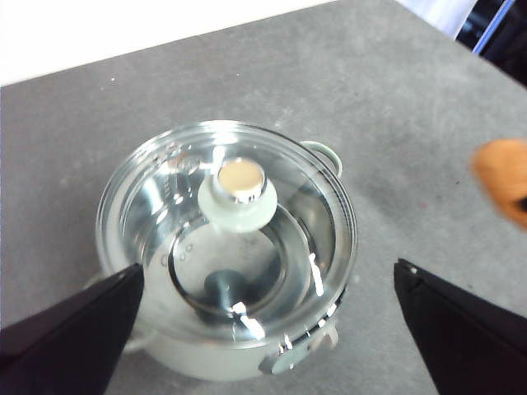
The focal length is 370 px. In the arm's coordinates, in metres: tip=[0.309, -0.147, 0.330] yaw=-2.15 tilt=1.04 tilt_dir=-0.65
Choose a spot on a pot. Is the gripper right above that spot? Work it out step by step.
Pot: at (240, 346)
Going straight down, the gripper lands: below the picture
Offset right in the picture ≈ -0.002 m
Offset up in the picture ≈ 0.030 m
Picture right, in the arm's axes = (cos(yaw), sin(yaw)) = (cos(-2.15), sin(-2.15)) = (-0.547, -0.837)
Picture up, in the arm's axes = (-sin(yaw), cos(yaw)) = (0.837, -0.547)
Move = offset right × picture right + offset up × picture up = -0.002 × (-0.547, -0.837) + 0.030 × (0.837, -0.547) = (0.026, -0.015) m
New position = tip + move = (0.309, -0.147) + (0.026, -0.015) = (0.335, -0.162) m
Length of the move = √(0.026² + (-0.015)²) = 0.030 m
Lined up (within 0.02 m)? 0.030 ≥ 0.02, so no
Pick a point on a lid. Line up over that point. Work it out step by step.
Lid: at (226, 239)
Going straight down, the gripper lands: below the picture
Offset right in the picture ≈ -0.020 m
Offset up in the picture ≈ 0.196 m
Picture right, in the arm's axes = (cos(yaw), sin(yaw)) = (cos(-2.15), sin(-2.15)) = (-0.547, -0.837)
Picture up, in the arm's axes = (-sin(yaw), cos(yaw)) = (0.837, -0.547)
Move = offset right × picture right + offset up × picture up = -0.020 × (-0.547, -0.837) + 0.196 × (0.837, -0.547) = (0.175, -0.090) m
New position = tip + move = (0.309, -0.147) + (0.175, -0.090) = (0.484, -0.237) m
Length of the move = √(0.175² + (-0.090)²) = 0.197 m
Lined up to begin with (within 0.02 m)? 0.197 ≥ 0.02, so no
